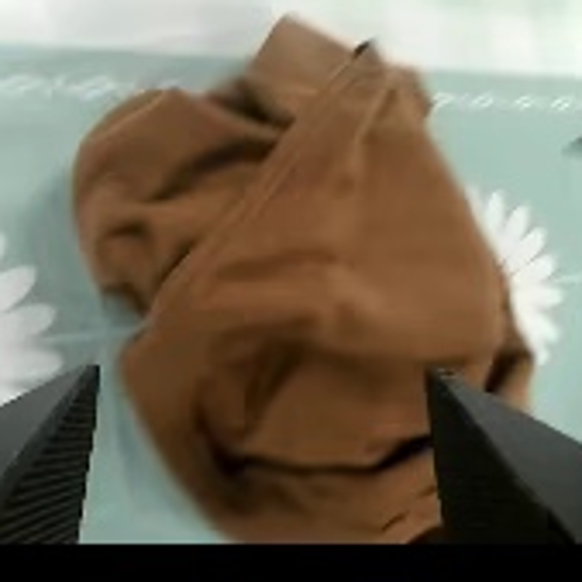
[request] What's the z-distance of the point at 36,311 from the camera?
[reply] 34.8 cm
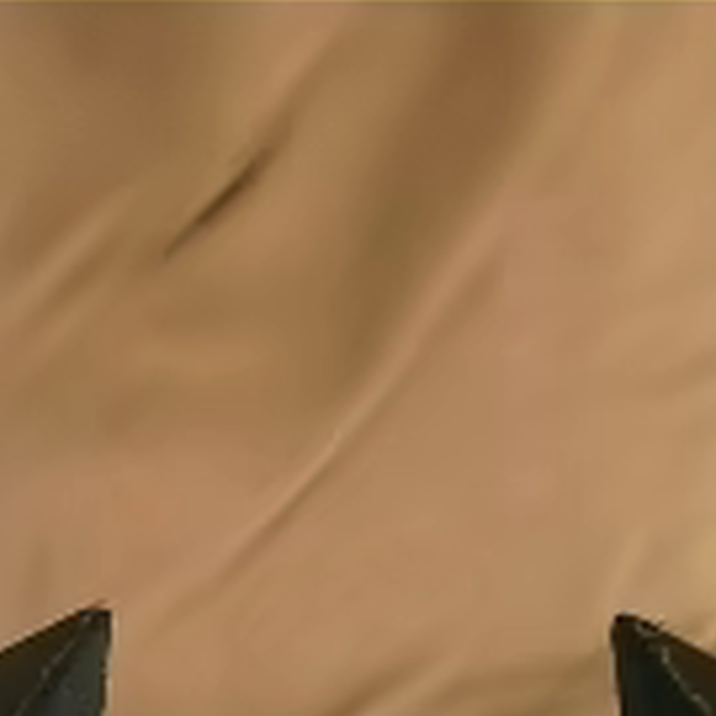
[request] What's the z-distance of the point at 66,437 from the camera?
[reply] 27.2 cm
